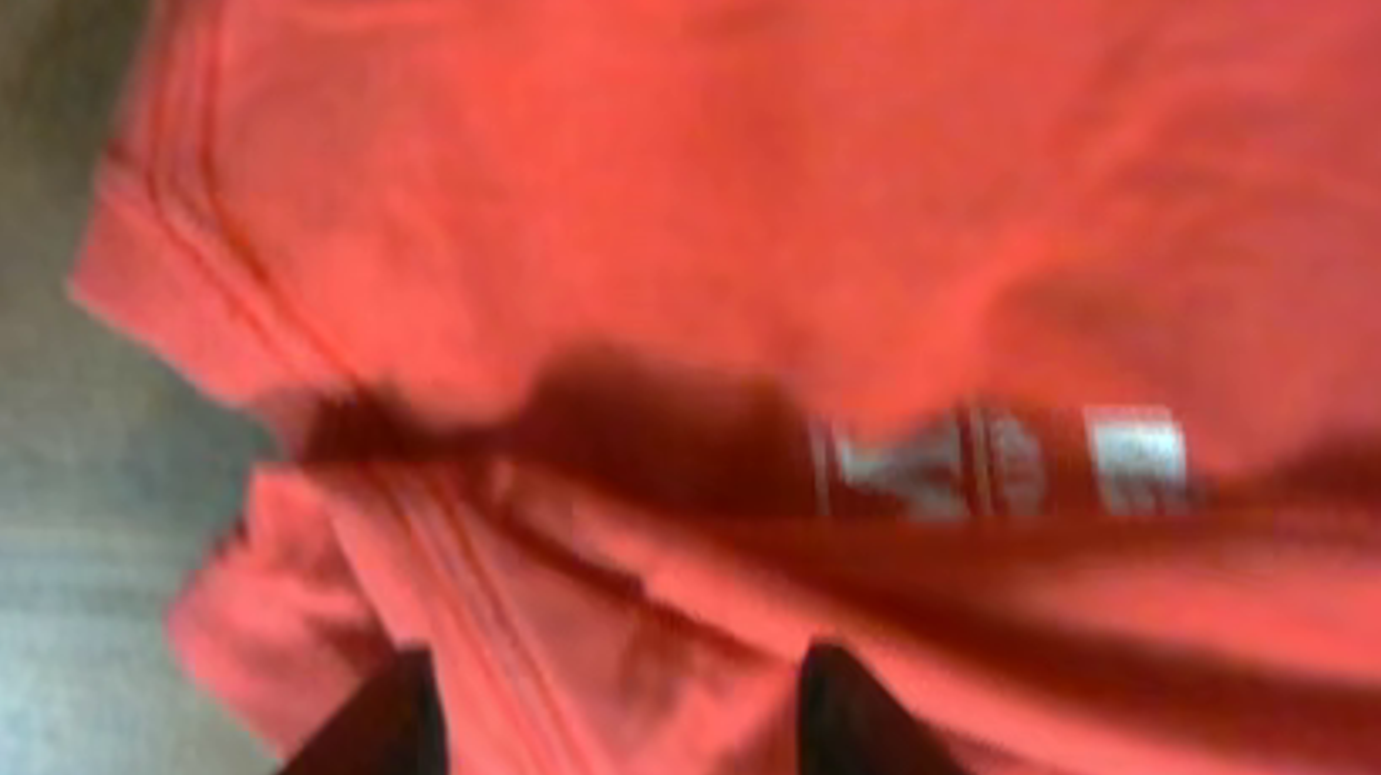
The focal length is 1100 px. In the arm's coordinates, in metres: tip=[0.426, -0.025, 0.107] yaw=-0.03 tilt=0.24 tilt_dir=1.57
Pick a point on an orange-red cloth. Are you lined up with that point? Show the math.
Orange-red cloth: at (877, 65)
Spot straight below the gripper: (629, 374)
Gap right in the picture: about 0.042 m
Gap up in the picture: about 0.055 m
Picture right, in the arm's axes = (cos(yaw), sin(yaw)) = (cos(-0.03), sin(-0.03)) = (1.000, -0.030)
Picture up, in the arm's axes = (-sin(yaw), cos(yaw)) = (0.030, 1.000)
Move = gap right * picture right + gap up * picture up = 0.042 * (1.000, -0.030) + 0.055 * (0.030, 1.000) = (0.044, 0.054) m
Goal = tip + move = (0.426, -0.025) + (0.044, 0.054) = (0.470, 0.029) m
Distance to move = sqrt(0.044^2 + 0.054^2) = 0.070 m
Lined up (within 0.02 m)? 0.070 >= 0.02, so no
